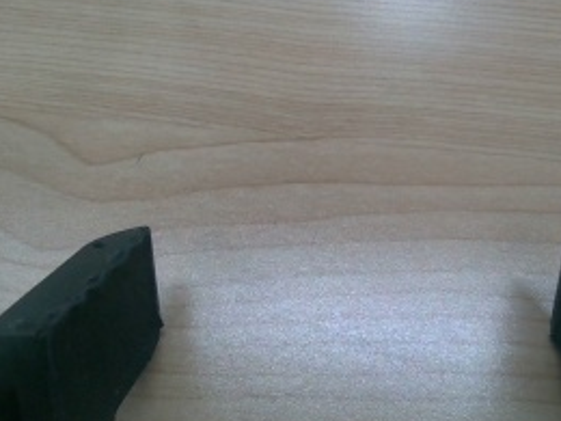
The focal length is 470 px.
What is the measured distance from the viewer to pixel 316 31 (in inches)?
5.69

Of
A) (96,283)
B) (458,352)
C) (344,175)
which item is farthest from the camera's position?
(344,175)

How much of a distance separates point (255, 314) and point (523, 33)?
116 mm

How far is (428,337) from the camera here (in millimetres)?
96

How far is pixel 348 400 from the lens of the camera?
9.2cm

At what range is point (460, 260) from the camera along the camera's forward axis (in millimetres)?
105

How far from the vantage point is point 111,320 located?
7.3 centimetres

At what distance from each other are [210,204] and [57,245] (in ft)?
0.121

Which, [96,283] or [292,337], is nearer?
[96,283]

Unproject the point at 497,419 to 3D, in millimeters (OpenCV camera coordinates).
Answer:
(42, 41, 88)

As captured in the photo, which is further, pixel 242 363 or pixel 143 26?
pixel 143 26

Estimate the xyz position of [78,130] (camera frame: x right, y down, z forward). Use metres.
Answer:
(-0.054, -0.021, 0.131)

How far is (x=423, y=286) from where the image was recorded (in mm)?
102

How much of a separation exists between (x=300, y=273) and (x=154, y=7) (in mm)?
103

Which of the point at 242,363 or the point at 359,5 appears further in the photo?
the point at 359,5

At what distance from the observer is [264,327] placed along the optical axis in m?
0.100

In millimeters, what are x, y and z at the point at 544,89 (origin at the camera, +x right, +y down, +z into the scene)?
(75, -34, 128)

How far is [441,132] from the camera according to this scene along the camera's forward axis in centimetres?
12.3

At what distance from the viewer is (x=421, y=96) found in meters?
0.129

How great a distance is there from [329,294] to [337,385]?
0.063 ft

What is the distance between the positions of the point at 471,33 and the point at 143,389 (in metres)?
0.132

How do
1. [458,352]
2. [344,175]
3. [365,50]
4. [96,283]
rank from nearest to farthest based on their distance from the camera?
[96,283] → [458,352] → [344,175] → [365,50]
